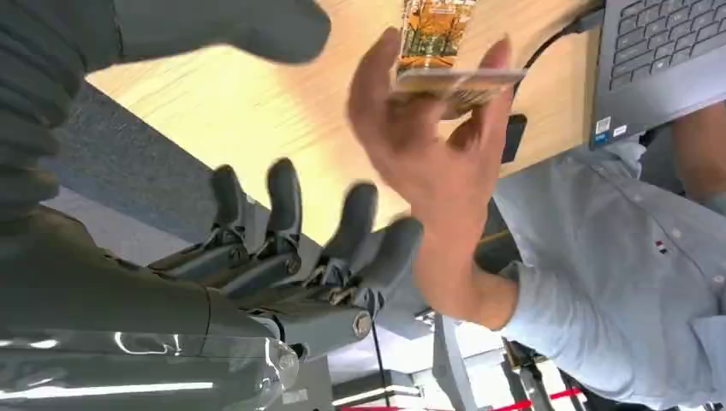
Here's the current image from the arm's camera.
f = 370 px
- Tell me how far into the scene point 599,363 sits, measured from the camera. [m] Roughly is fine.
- Roughly 0.42 meters from the viewpoint.
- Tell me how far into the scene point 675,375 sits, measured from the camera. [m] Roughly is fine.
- The camera is 0.42 meters from point 675,375.
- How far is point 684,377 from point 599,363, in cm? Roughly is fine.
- They're about 9 centimeters apart.
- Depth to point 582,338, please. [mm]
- About 416 millimeters.
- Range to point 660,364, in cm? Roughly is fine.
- Somewhere near 42 centimeters.
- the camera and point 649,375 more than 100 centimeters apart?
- no
